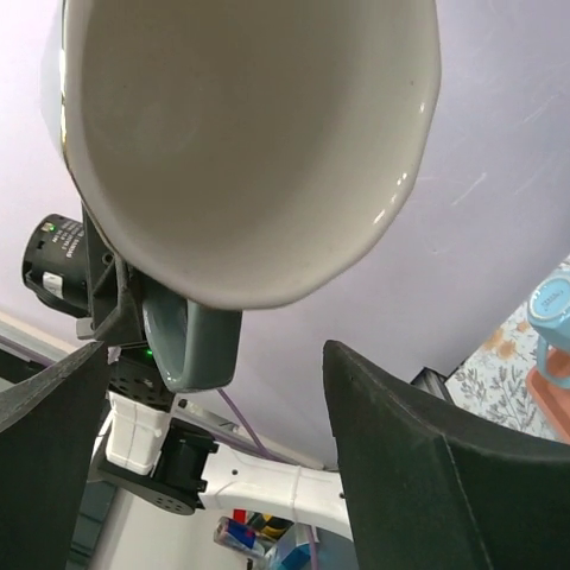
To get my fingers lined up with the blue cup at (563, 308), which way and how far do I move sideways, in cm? Best guess: 30.9 cm right.
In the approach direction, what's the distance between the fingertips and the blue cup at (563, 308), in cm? Still 17.4 cm.
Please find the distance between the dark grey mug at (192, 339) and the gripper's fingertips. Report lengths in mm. Roughly 31 mm.
